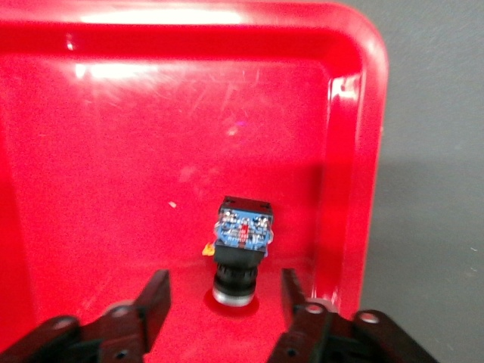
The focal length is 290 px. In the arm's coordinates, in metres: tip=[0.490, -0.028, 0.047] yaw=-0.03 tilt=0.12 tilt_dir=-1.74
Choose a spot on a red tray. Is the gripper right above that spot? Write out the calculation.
Red tray: pixel (147, 110)
Where the gripper would land: (229, 272)
Error right in the image: about -0.053 m
Error up in the image: about 0.104 m
Image right, in the arm's axes = (cos(yaw), sin(yaw)) = (cos(-0.03), sin(-0.03)) = (1.000, -0.030)
Image up, in the arm's axes = (-sin(yaw), cos(yaw)) = (0.030, 1.000)
Move = error right * image right + error up * image up = -0.053 * (1.000, -0.030) + 0.104 * (0.030, 1.000) = (-0.050, 0.106) m
Target = tip + move = (0.490, -0.028) + (-0.050, 0.106) = (0.440, 0.078) m
Length of the move = sqrt((-0.050)^2 + 0.106^2) = 0.117 m
Lined up (within 0.02 m)? 0.117 >= 0.02, so no
